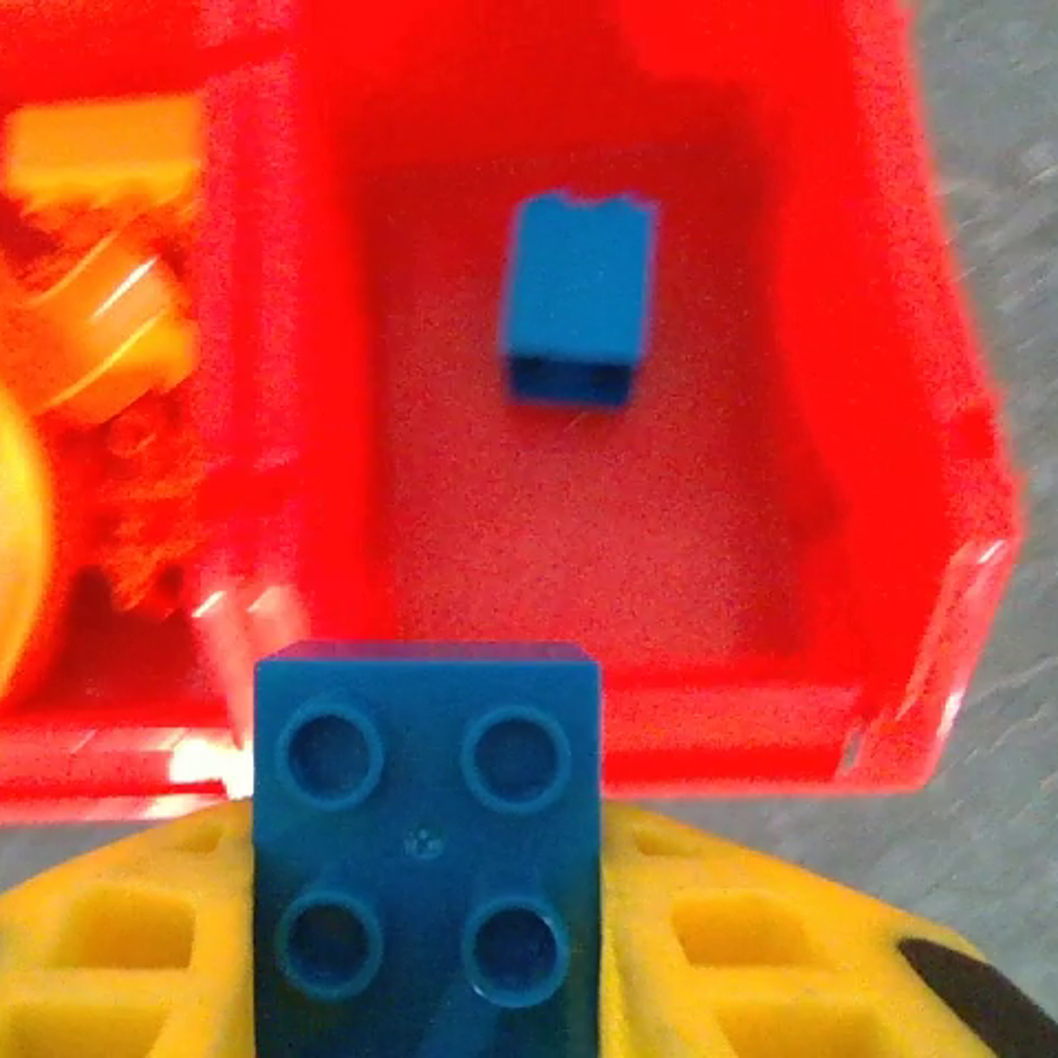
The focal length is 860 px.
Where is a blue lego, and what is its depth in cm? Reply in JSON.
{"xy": [426, 776], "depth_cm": 7.7}
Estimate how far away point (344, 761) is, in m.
0.078
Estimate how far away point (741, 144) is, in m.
0.219
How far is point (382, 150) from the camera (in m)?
0.228
